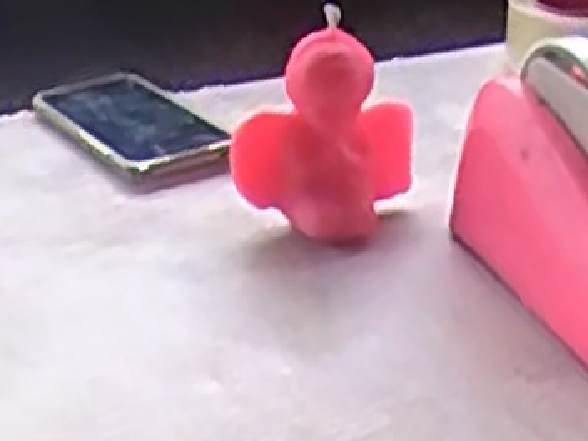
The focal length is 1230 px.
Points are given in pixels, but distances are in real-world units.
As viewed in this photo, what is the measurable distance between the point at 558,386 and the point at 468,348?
47mm

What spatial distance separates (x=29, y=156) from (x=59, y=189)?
56 millimetres

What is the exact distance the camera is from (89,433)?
507mm

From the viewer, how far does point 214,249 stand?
666 mm

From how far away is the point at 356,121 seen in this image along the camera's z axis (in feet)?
2.170

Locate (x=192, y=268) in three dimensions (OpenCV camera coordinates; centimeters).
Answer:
(-5.3, 2.5, 64.6)

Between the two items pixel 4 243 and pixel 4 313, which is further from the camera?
pixel 4 243

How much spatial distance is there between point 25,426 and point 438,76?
0.539 metres

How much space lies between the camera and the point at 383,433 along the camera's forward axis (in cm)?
50.9

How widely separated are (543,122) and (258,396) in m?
0.194

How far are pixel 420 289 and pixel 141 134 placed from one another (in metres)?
0.242

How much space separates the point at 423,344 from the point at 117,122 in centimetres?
31.3

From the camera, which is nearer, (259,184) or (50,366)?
(50,366)

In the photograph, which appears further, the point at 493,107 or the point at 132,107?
the point at 132,107

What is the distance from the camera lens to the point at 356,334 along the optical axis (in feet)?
1.914

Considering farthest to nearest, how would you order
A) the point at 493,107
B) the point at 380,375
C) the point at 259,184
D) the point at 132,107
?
the point at 132,107 → the point at 259,184 → the point at 493,107 → the point at 380,375

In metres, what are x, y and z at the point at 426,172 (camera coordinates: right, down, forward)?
(0.078, -0.028, 0.730)

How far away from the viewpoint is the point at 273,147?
2.215 feet

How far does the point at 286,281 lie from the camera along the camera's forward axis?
635 millimetres

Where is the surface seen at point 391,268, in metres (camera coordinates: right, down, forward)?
(0.052, 0.025, 0.651)

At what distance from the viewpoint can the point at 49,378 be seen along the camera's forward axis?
53.9cm

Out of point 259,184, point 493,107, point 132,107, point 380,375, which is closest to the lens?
point 380,375

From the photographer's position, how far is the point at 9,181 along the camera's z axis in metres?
0.732
